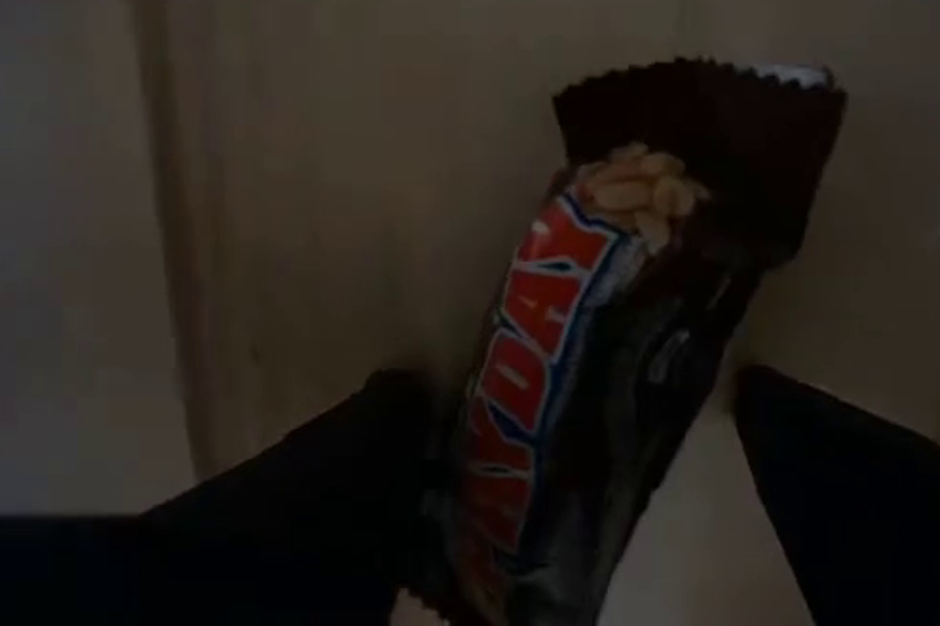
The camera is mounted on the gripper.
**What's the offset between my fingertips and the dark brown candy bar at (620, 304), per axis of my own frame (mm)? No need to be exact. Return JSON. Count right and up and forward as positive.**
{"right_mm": 1, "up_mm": 26, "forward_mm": -21}

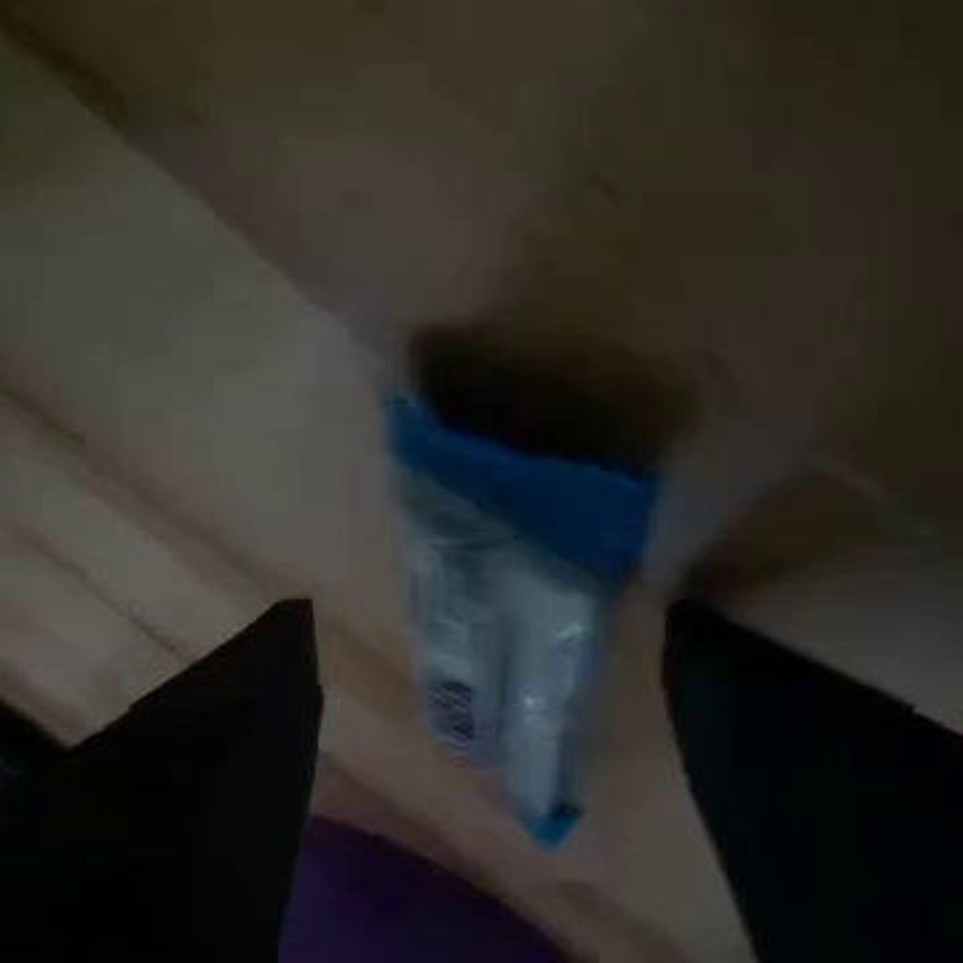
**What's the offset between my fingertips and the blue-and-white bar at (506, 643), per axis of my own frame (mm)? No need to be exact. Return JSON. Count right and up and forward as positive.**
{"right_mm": 0, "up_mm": -4, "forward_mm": 7}

